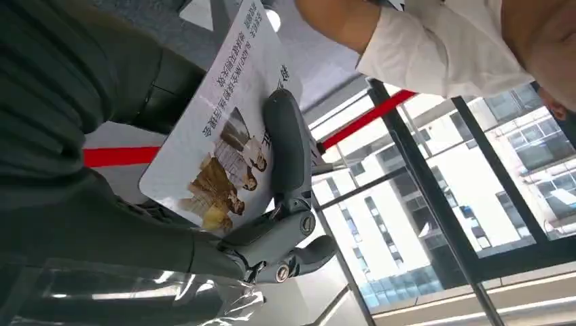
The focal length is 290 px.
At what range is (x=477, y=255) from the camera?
8.553ft

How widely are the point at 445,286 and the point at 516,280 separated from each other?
690mm

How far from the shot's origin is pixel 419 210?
3303mm

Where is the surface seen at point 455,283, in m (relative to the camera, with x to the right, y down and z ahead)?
(1.781, 1.265, 3.108)

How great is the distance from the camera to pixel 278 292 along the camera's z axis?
3299 mm

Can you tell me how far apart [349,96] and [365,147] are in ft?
2.306

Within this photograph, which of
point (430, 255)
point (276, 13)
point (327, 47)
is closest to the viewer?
point (276, 13)

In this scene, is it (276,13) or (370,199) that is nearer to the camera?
(276,13)

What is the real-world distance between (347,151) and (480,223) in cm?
166.8

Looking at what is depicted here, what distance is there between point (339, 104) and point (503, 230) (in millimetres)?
2039

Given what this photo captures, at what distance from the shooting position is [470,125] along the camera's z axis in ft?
9.037

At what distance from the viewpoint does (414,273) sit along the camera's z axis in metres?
3.355

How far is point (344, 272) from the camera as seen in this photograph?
3.763m

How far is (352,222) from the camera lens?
3785 mm

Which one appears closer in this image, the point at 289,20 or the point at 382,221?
the point at 289,20

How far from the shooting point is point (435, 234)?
321.8 cm

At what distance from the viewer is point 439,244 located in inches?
125.64

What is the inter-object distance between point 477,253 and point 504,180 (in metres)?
0.692

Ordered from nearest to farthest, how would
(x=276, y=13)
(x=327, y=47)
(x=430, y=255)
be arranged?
1. (x=276, y=13)
2. (x=327, y=47)
3. (x=430, y=255)

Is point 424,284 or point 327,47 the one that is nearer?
point 327,47

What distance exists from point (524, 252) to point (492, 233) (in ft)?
1.038

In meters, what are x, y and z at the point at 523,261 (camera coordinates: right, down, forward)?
(1.949, 0.804, 2.414)

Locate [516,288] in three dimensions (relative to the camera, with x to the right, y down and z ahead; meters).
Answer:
(2.073, 1.121, 2.643)
